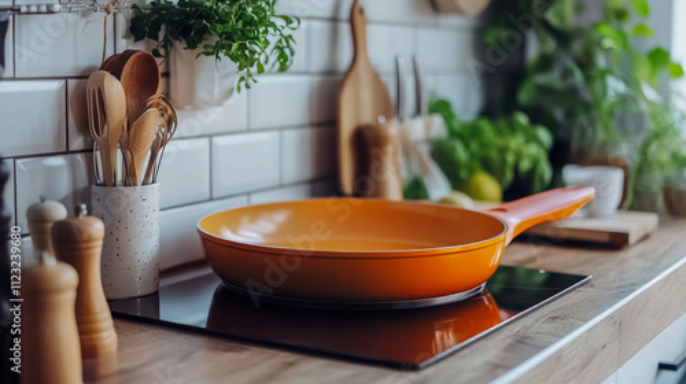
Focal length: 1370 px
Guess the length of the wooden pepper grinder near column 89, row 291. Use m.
0.16

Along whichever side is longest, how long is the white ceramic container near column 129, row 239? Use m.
0.12

